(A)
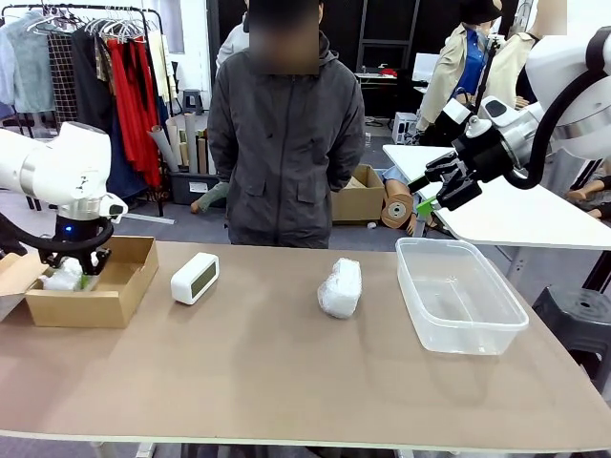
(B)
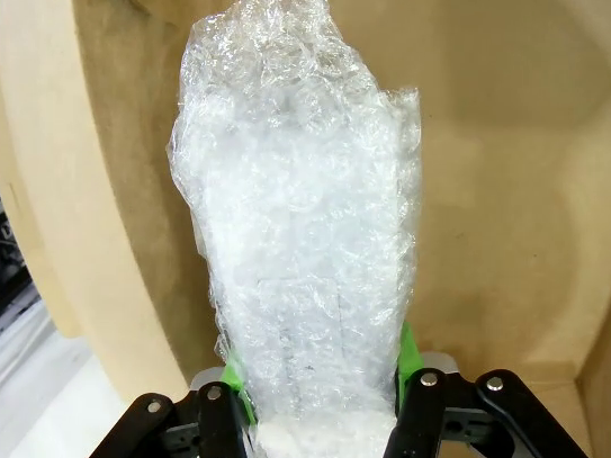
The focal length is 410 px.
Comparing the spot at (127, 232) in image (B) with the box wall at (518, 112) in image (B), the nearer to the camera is the spot at (127, 232) in image (B).
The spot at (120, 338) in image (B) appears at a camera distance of 15.3 cm.
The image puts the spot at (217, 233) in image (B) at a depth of 9.5 cm.
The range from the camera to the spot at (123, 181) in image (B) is 10.7 cm.
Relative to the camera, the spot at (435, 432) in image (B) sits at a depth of 8.3 cm.
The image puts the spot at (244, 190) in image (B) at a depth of 9.0 cm.
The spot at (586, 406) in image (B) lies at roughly 17.4 cm from the camera.
